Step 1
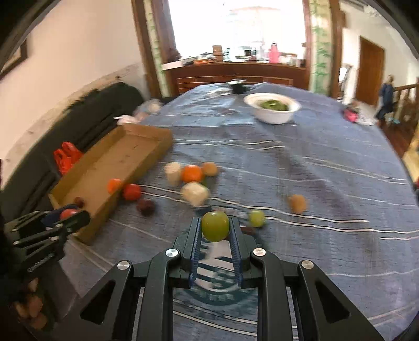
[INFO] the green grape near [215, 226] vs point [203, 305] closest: the green grape near [215, 226]
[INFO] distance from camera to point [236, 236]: 0.092 m
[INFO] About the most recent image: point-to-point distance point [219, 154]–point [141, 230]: 0.207 m
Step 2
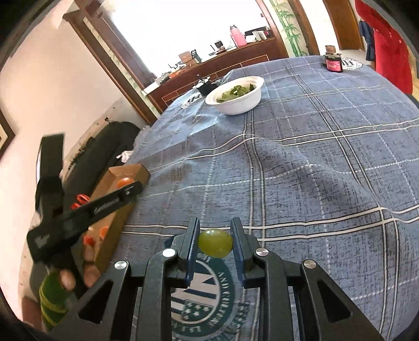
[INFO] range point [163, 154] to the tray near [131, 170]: 0.100 m
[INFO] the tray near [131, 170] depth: 0.391 m
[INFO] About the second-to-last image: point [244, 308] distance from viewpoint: 0.138 m
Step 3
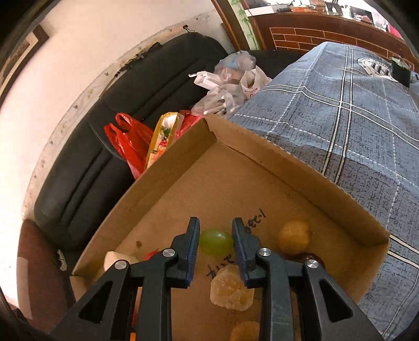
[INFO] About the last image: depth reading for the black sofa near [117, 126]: 0.675 m
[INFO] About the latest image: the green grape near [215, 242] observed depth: 0.109 m
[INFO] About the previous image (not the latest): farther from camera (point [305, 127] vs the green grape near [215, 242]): point [305, 127]
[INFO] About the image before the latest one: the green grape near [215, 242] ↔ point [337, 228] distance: 0.129 m
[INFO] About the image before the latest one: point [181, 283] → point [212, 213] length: 0.153 m
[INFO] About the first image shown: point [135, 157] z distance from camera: 0.349 m
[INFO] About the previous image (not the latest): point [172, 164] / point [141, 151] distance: 0.202 m
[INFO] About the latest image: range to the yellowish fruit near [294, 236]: 0.093 m
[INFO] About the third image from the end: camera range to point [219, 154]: 0.326 m
